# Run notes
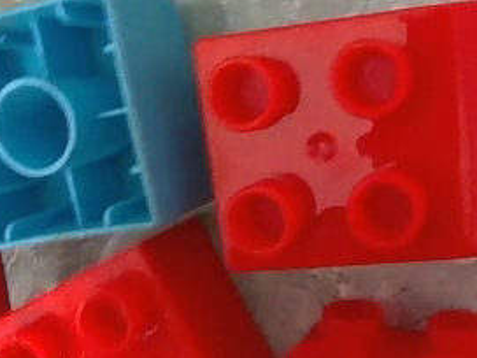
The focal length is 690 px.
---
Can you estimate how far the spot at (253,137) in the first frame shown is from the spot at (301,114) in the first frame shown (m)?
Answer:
0.007
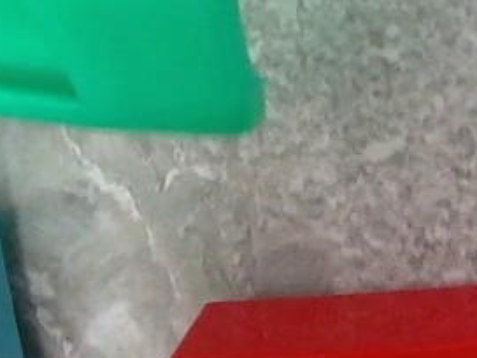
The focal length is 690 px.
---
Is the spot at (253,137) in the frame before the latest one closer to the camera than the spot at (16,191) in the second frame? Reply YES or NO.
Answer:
YES
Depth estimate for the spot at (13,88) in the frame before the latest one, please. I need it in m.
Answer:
0.097
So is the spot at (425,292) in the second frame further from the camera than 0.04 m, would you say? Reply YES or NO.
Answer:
YES
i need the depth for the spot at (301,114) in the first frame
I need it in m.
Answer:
0.087
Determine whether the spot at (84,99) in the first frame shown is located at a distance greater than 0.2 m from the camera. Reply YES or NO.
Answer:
NO
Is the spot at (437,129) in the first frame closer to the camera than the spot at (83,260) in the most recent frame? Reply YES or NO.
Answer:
YES
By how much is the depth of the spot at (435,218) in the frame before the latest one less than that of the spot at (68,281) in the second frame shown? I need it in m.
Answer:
0.027
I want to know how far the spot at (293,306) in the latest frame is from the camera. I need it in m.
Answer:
0.095
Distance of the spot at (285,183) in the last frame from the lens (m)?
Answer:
0.098
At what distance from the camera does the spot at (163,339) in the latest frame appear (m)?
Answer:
0.107
